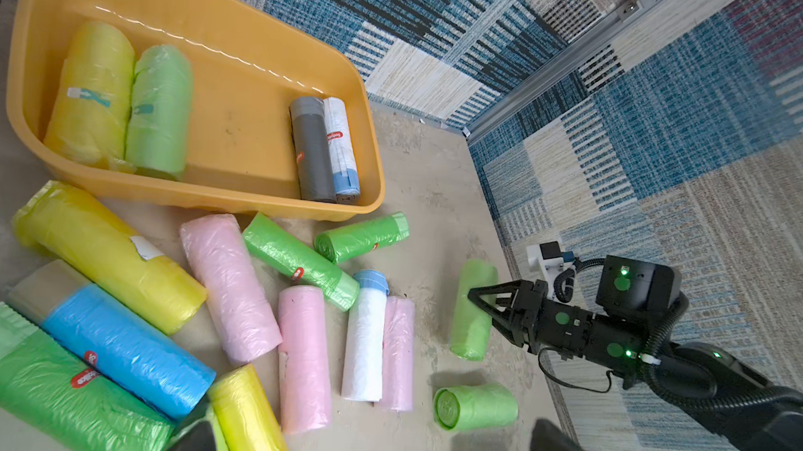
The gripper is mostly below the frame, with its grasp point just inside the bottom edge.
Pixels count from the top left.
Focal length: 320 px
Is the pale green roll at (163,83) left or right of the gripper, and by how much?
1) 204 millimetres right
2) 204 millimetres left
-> 2) 204 millimetres left
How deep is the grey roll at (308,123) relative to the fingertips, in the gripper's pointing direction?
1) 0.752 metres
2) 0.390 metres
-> 2) 0.390 metres
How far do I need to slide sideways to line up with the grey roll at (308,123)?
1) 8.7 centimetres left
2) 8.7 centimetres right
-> 1) 8.7 centimetres left
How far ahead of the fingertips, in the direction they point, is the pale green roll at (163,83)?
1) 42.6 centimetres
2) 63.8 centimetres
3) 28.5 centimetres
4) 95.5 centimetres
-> 3) 28.5 centimetres
